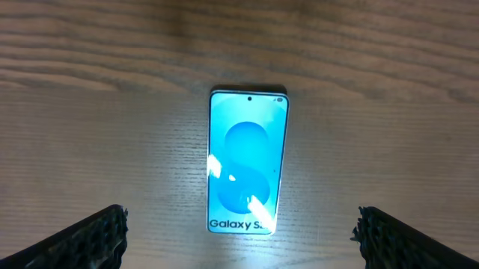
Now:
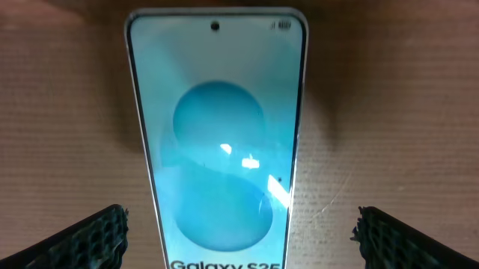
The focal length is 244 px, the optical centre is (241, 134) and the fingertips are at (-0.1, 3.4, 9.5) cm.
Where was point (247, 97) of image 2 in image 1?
[261, 129]
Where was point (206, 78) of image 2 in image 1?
[243, 120]
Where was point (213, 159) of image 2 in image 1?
[241, 159]
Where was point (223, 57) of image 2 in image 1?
[252, 111]
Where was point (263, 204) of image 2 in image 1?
[265, 184]
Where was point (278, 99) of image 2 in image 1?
[275, 131]
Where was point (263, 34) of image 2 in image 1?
[270, 103]
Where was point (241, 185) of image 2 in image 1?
[254, 173]
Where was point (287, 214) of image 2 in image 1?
[277, 191]
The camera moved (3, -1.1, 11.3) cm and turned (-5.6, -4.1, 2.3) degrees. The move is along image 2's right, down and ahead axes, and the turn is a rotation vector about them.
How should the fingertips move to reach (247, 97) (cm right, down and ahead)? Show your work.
Same point in image 1: (261, 129)
Lens distortion: small
Without the rotation = (261, 129) rotated by (5.6, 4.1, -2.3) degrees = (278, 104)
Parallax in x = 278 - 247 = 31 px
Pixels from centre = 278 - 241 = 37 px
Depth = (focal length × move right - pixels from centre × move ahead) / parallax = (244 × 3 - 37 × 11.3) / 31 = (732 - 418.1) / 31 = 313.9 / 31 = 10.1 cm
Right of the camera = (x - centre x) × depth / focal length = (247 - 241) × 10.1 / 244 = 0.2 cm
Down from the camera = (y - centre y) × depth / focal length = (97 - 134) × 10.1 / 244 = -1.5 cm
Offset = (right, down, depth) - fingertips = (0.2, -1.5, 10.1) - (-0.1, 3.4, 9.5) = (0.3, -4.9, 0.6) cm
Is that point where the fingertips would close? no
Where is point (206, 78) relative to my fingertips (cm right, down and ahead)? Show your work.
Same point in image 1: (243, 120)
Lens distortion: small
Without the rotation = (243, 120) rotated by (5.6, 4.1, -2.3) degrees = (260, 95)
Parallax in x = 260 - 206 = 54 px
Pixels from centre = 260 - 241 = 19 px
Depth = (focal length × move right - pixels from centre × move ahead) / parallax = (244 × 3 - 19 × 11.3) / 54 = (732 - 214.7) / 54 = 517.3 / 54 = 9.6 cm
Right of the camera = (x - centre x) × depth / focal length = (206 - 241) × 9.6 / 244 = -1.4 cm
Down from the camera = (y - centre y) × depth / focal length = (78 - 134) × 9.6 / 244 = -2.2 cm
Offset = (right, down, depth) - fingertips = (-1.4, -2.2, 9.6) - (-0.1, 3.4, 9.5) = (-1.3, -5.6, 0.1) cm
Is that point where the fingertips would close? no
